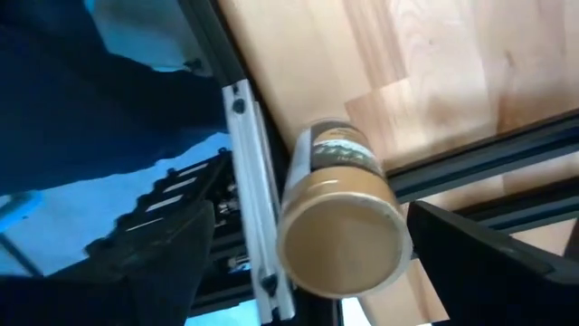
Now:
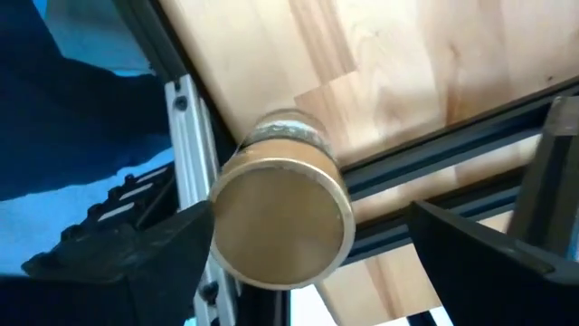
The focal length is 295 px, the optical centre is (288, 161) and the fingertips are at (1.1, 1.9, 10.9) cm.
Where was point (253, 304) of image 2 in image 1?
[311, 301]
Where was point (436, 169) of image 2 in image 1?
[483, 177]
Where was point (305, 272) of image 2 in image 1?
[360, 284]
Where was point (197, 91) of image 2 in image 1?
[253, 95]
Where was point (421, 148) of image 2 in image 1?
[469, 155]
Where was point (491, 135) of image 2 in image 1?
[544, 145]
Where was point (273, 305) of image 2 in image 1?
[332, 304]
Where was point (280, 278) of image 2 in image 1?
[334, 288]
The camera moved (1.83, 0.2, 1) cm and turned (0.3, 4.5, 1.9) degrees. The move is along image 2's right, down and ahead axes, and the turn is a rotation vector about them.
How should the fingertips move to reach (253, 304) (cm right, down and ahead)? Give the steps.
In image 1: (311, 301)
Lens distortion: small
With the camera's turn undone = (311, 301) rotated by (-0.3, -4.5, -1.9) degrees = (292, 302)
Parallax in x = 292 - 253 = 39 px
Pixels from centre = 292 - 288 = 4 px
Depth = (focal length * move right - pixels from centre * move ahead) / parallax = (295 * 1.83 - 4 * 1) / 39 = (539.85 - 4) / 39 = 535.85 / 39 = 13.7 cm
Right of the camera = (x - centre x) * depth / focal length = (253 - 288) * 13.7 / 295 = -1.6 cm
Down from the camera = (y - centre y) * depth / focal length = (304 - 161) * 13.7 / 295 = 6.6 cm
From the fingertips = (right, down, depth) - fingertips = (-1.6, 6.6, 13.7) - (1.1, 1.9, 10.9) = (-2.7, 4.7, 2.8) cm
Between the fingers? no
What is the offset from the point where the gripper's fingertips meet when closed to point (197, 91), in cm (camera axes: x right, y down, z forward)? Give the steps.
In image 1: (253, 95)
Lens distortion: small
With the camera's turn undone = (253, 95) rotated by (-0.3, -4.5, -1.9) degrees = (227, 97)
Parallax in x = 227 - 197 = 30 px
Pixels from centre = 227 - 288 = -61 px
Depth = (focal length * move right - pixels from centre * move ahead) / parallax = (295 * 1.83 - (-61) * 1) / 30 = (539.85 - (-61)) / 30 = 600.85 / 30 = 20.0 cm
Right of the camera = (x - centre x) * depth / focal length = (197 - 288) * 20.0 / 295 = -6.2 cm
Down from the camera = (y - centre y) * depth / focal length = (91 - 161) * 20.0 / 295 = -4.7 cm
From the fingertips = (right, down, depth) - fingertips = (-6.2, -4.7, 20.0) - (1.1, 1.9, 10.9) = (-7.3, -6.6, 9.1) cm
Between the fingers? no
